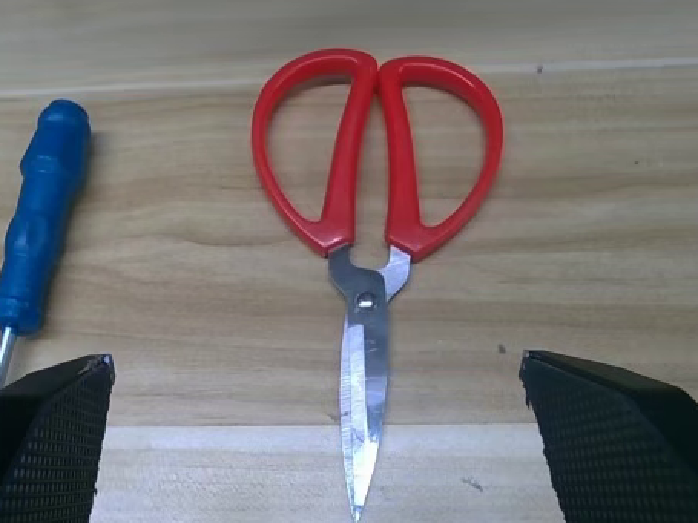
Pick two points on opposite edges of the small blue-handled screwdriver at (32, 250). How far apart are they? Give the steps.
Actual size: about 1.7 cm
Opposite edges: (4, 242), (57, 258)
Size in the image = sqrt((57 - 4)^2 + (258 - 242)^2) = 55 px
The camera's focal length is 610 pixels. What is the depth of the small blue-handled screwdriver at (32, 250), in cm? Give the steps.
Distance = focal length * actual size / size in the image = 610 * 1.7 / 55 = 18.9 cm
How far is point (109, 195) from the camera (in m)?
0.23
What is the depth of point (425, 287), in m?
0.20
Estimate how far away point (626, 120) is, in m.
0.23
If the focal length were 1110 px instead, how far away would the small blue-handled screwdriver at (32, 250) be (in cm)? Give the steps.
Distance = focal length * actual size / size in the image = 1110 * 1.7 / 55 = 34.3 cm
